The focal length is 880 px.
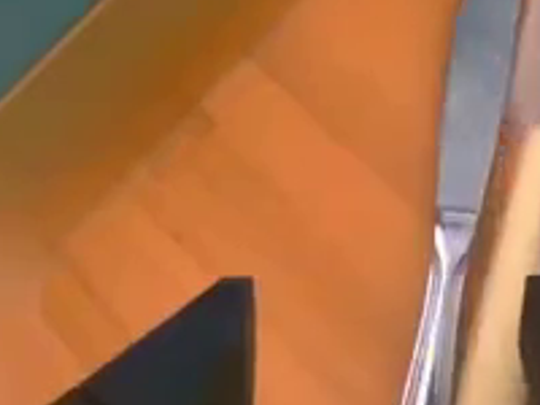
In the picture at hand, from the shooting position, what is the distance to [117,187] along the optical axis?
28.7 cm

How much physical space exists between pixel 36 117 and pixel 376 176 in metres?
0.10

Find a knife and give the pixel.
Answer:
[503,292]

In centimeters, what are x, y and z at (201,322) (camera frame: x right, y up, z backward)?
(-0.7, -1.2, -9.1)

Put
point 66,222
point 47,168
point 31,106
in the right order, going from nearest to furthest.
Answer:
1. point 31,106
2. point 47,168
3. point 66,222

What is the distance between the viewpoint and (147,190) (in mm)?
287

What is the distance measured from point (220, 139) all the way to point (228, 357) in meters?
0.20

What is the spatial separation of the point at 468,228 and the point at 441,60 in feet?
0.18

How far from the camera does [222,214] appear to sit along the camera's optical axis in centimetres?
27.9

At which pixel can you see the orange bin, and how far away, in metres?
(139,184), 0.287 metres

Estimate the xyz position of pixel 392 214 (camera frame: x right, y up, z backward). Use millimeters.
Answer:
(38, -4, -266)

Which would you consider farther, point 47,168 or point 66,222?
point 66,222

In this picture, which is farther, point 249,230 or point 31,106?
point 249,230

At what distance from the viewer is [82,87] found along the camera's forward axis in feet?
0.81

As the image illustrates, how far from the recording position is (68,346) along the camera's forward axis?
28.2 cm

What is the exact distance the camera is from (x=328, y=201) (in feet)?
0.89

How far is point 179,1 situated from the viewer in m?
0.25

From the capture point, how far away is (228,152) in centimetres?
28.3
